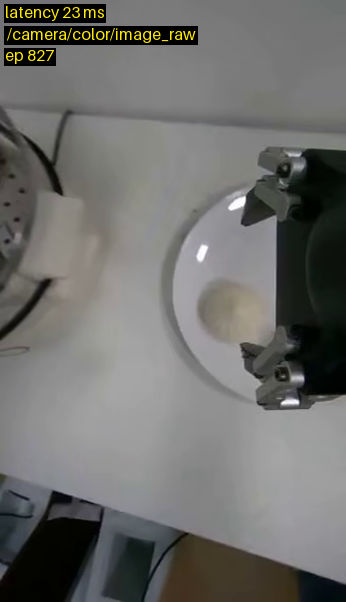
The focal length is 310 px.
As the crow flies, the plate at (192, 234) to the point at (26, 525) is 112.9 centimeters.
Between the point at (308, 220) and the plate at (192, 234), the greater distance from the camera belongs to the plate at (192, 234).
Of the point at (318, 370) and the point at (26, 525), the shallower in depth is the point at (318, 370).
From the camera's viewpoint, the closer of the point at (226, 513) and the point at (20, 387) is the point at (226, 513).
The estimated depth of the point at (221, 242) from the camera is 44.5 centimeters.
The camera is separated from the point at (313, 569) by 37.8 centimeters.
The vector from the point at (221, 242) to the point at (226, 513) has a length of 36.5 centimeters.
